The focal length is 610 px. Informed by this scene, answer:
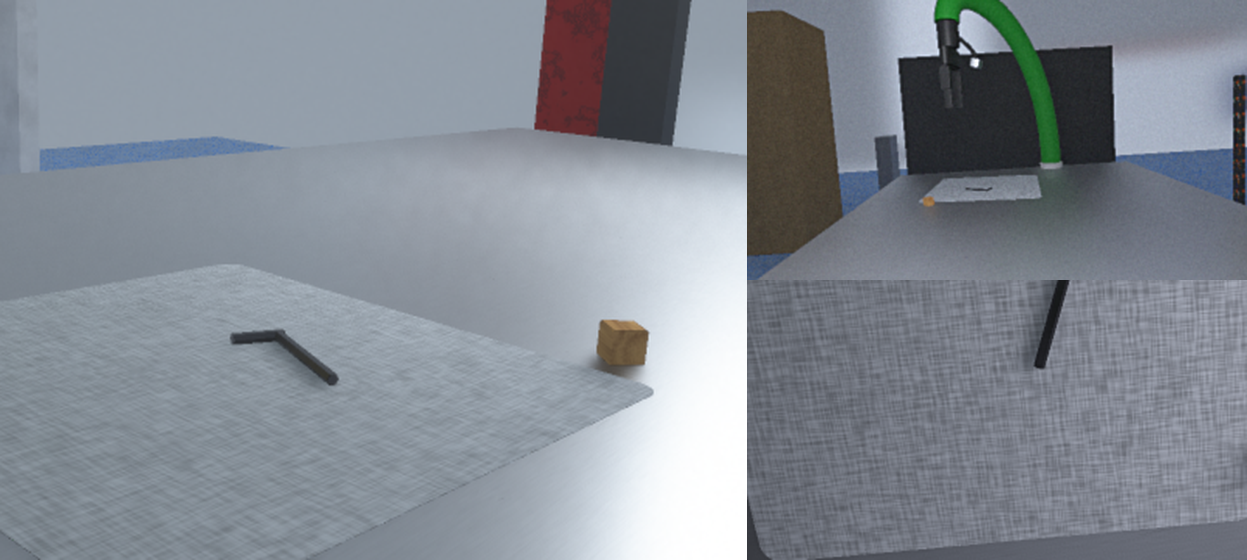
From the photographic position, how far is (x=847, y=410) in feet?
1.31

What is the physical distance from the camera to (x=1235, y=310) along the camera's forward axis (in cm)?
35.2

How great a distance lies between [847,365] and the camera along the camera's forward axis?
39.3 cm

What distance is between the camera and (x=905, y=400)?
15.49 inches

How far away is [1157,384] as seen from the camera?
0.37m

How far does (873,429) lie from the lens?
0.40 metres

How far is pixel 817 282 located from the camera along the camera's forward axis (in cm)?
38.2
